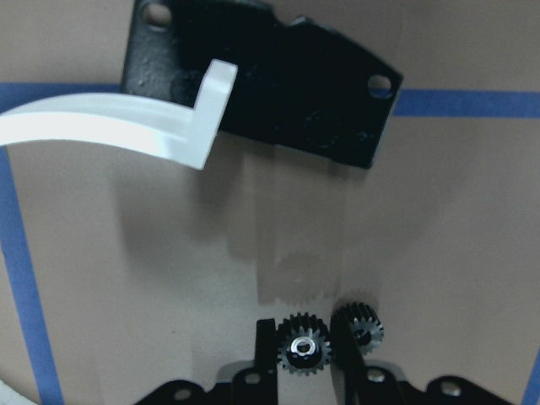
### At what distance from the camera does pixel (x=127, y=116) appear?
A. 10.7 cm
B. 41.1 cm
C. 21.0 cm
A.

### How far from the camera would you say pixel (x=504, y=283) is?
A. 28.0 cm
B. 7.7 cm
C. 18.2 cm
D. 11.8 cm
C.

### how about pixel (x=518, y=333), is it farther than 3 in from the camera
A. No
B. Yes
B.

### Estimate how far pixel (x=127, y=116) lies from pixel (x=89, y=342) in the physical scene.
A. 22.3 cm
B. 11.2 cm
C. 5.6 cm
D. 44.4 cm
B.

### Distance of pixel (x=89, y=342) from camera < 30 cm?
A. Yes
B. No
A.

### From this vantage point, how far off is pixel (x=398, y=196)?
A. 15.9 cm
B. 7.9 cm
A.

